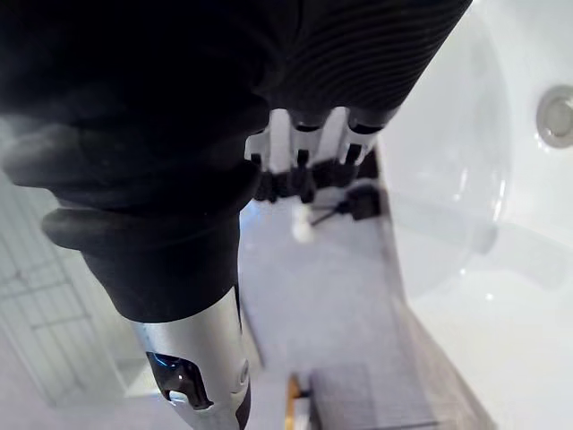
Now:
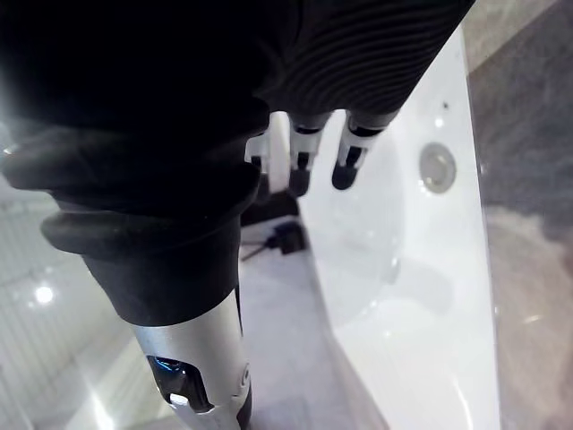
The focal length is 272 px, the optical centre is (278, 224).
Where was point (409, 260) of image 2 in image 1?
[512, 225]
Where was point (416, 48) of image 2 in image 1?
on the gripper
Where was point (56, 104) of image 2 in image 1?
on the gripper
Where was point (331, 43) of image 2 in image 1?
on the gripper
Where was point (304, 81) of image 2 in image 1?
on the gripper
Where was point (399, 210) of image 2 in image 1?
[504, 167]
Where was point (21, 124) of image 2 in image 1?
on the gripper
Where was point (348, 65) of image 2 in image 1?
on the gripper
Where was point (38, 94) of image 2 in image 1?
on the gripper
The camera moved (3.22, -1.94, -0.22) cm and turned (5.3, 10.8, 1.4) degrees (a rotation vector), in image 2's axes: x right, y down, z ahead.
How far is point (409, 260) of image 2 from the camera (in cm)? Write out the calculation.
In image 1: (512, 225)
Lens distortion: small
Without the rotation = (512, 225) rotated by (-5.3, -10.8, -1.4) degrees = (435, 244)
Shift in x = 435 − 409 = 26 px
Pixels from centre = 435 − 278 = 157 px
Depth = (focal length × move right − pixels from centre × move ahead) ÷ shift = (272 × 3.22 − 157 × (-0.22)) ÷ 26 = (875.84 − (-34.54)) ÷ 26 = 910.38 ÷ 26 = 35.0 cm
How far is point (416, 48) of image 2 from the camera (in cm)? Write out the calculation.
In image 1: it moves with the camera, so can't triangulate
Depth ≈ 7.3 cm
